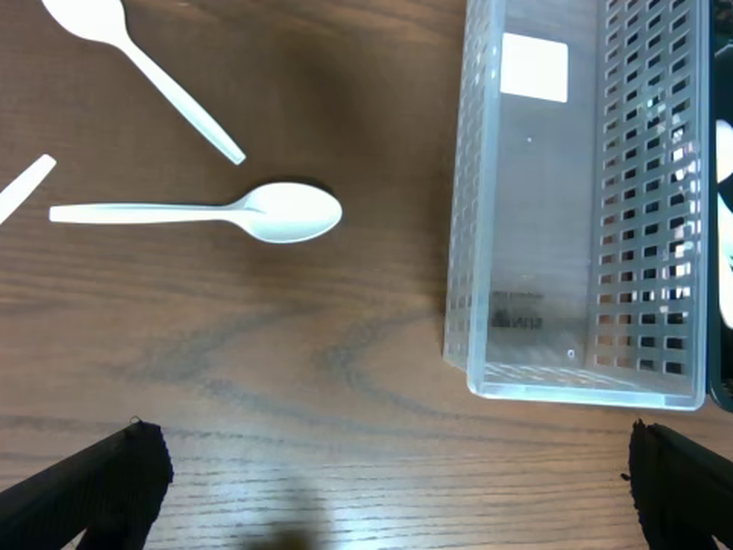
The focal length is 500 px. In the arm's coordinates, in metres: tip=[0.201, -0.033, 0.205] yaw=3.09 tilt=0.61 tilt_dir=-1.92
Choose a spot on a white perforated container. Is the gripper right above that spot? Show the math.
White perforated container: at (578, 326)
Spot straight below the gripper: (320, 372)
Gap right in the image ≈ 0.176 m
Gap up in the image ≈ 0.030 m
Image right, in the arm's axes = (cos(yaw), sin(yaw)) = (cos(3.09), sin(3.09)) = (-0.999, 0.052)
Image up, in the arm's axes = (-sin(yaw), cos(yaw)) = (-0.052, -0.999)
Move = gap right · image right + gap up · image up = 0.176 · (-0.999, 0.052) + 0.030 · (-0.052, -0.999) = (-0.177, -0.021) m
New position = tip + move = (0.201, -0.033) + (-0.177, -0.021) = (0.024, -0.054) m
Length of the move = √((-0.177)² + (-0.021)²) = 0.178 m
Lined up (within 0.02 m)? 0.178 ≥ 0.02, so no
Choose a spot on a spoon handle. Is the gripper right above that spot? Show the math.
Spoon handle: at (177, 97)
Spot straight below the gripper: (320, 372)
Gap right in the image ≈ -0.091 m
Gap up in the image ≈ 0.168 m
Image right, in the arm's axes = (cos(yaw), sin(yaw)) = (cos(3.09), sin(3.09)) = (-0.999, 0.052)
Image up, in the arm's axes = (-sin(yaw), cos(yaw)) = (-0.052, -0.999)
Move = gap right · image right + gap up · image up = -0.091 · (-0.999, 0.052) + 0.168 · (-0.052, -0.999) = (0.082, -0.173) m
New position = tip + move = (0.201, -0.033) + (0.082, -0.173) = (0.283, -0.206) m
Length of the move = √(0.082² + (-0.173)²) = 0.191 m
Lined up (within 0.02 m)? 0.191 ≥ 0.02, so no
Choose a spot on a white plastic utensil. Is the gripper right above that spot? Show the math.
White plastic utensil: at (3, 205)
Spot straight below the gripper: (320, 372)
Gap right in the image ≈ -0.181 m
Gap up in the image ≈ 0.095 m
Image right, in the arm's axes = (cos(yaw), sin(yaw)) = (cos(3.09), sin(3.09)) = (-0.999, 0.052)
Image up, in the arm's axes = (-sin(yaw), cos(yaw)) = (-0.052, -0.999)
Move = gap right · image right + gap up · image up = -0.181 · (-0.999, 0.052) + 0.095 · (-0.052, -0.999) = (0.176, -0.104) m
New position = tip + move = (0.201, -0.033) + (0.176, -0.104) = (0.377, -0.137) m
Length of the move = √(0.176² + (-0.104)²) = 0.204 m
Lined up (within 0.02 m)? 0.204 ≥ 0.02, so no
